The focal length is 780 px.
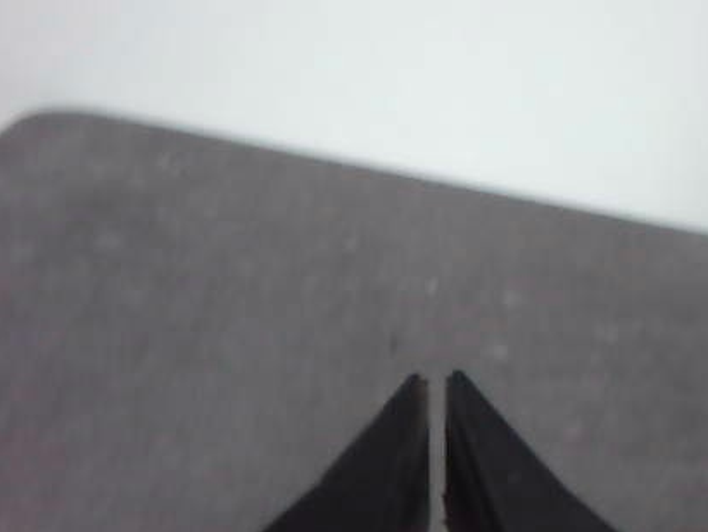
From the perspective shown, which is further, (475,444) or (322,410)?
(322,410)

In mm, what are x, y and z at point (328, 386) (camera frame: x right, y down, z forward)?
(-15, 73, 492)

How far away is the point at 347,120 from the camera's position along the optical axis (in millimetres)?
755

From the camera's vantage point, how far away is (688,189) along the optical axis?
2.518ft

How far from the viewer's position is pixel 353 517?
84mm

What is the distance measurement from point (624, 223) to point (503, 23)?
0.795ft

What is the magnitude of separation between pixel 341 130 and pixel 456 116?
11.3 cm

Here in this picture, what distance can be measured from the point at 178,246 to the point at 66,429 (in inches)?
7.54

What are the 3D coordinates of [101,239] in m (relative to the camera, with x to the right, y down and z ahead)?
(-0.180, -0.020, 0.586)

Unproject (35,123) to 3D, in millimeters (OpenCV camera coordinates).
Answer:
(-280, -127, 723)

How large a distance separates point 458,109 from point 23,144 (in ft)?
1.25

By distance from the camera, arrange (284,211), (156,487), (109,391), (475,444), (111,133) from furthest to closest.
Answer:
(111,133), (284,211), (109,391), (156,487), (475,444)

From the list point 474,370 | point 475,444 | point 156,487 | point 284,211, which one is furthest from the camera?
point 284,211

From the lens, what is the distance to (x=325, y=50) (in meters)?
0.72

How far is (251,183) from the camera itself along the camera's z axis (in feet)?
2.29

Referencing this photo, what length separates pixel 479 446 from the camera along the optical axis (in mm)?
97

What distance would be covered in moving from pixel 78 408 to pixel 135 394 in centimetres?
3.0

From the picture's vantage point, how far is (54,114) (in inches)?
29.43

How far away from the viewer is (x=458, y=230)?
2.287ft

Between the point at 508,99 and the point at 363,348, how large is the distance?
325mm

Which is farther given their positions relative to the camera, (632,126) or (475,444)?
(632,126)

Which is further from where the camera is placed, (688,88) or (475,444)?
(688,88)

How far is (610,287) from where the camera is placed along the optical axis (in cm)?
65.8
